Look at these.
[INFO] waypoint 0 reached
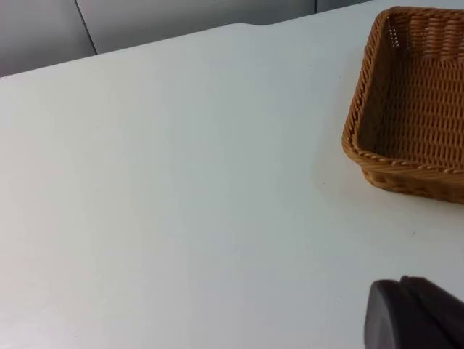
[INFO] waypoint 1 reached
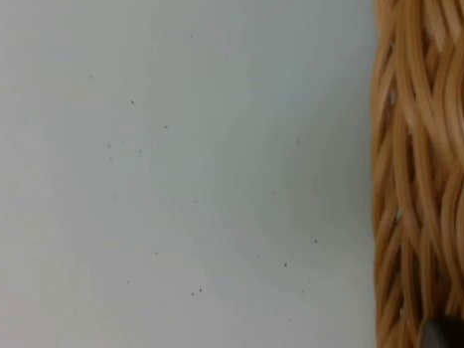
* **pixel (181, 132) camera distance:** 19 centimetres.
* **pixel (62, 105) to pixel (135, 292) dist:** 6 centimetres.
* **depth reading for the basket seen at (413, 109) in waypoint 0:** 57 centimetres.
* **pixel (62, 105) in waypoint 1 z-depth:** 17 centimetres.
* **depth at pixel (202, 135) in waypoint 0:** 60 centimetres.
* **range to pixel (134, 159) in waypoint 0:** 58 centimetres.
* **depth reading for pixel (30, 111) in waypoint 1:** 17 centimetres.
